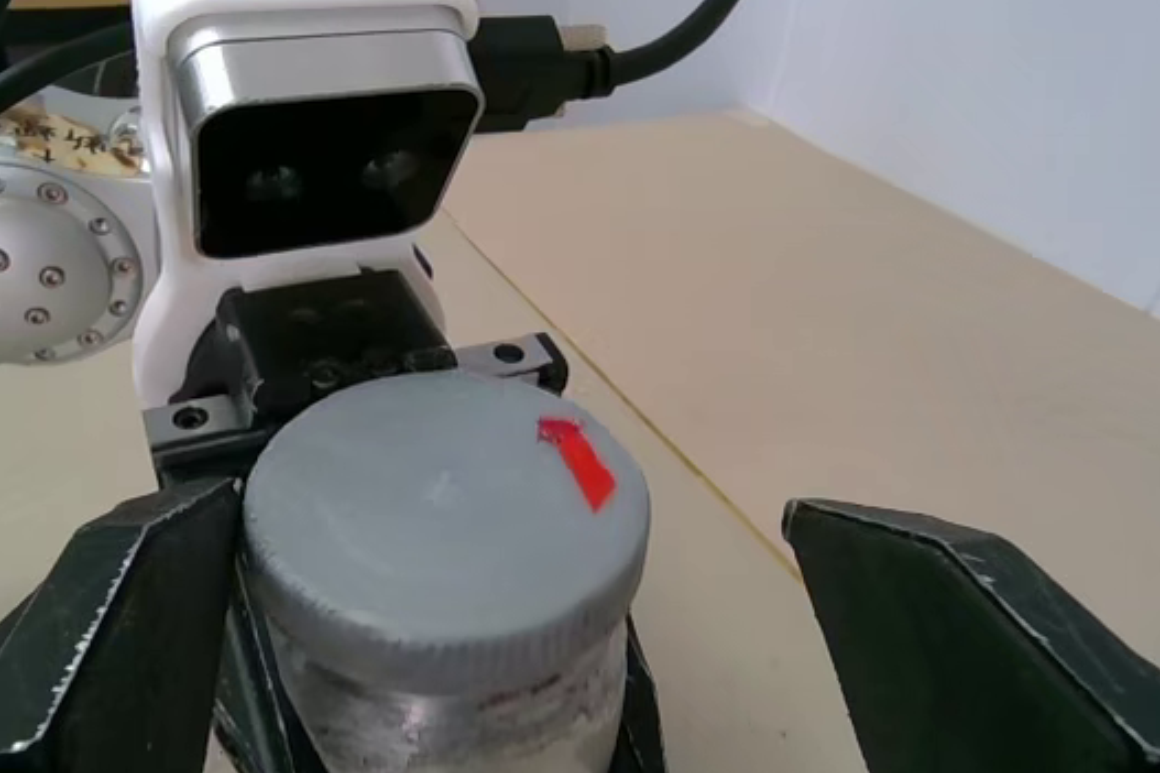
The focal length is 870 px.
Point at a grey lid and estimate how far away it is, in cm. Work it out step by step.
Location: (432, 553)
Opposite edges: (247, 534), (646, 534)
Apparent size = 646 - 247 = 399 px
Physical size ≈ 4.4 cm
Depth = focal length · physical size / apparent size = 870 · 4.4 / 399 = 9.6 cm
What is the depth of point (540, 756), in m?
0.099
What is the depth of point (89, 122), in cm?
20.2
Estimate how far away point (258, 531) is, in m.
0.096
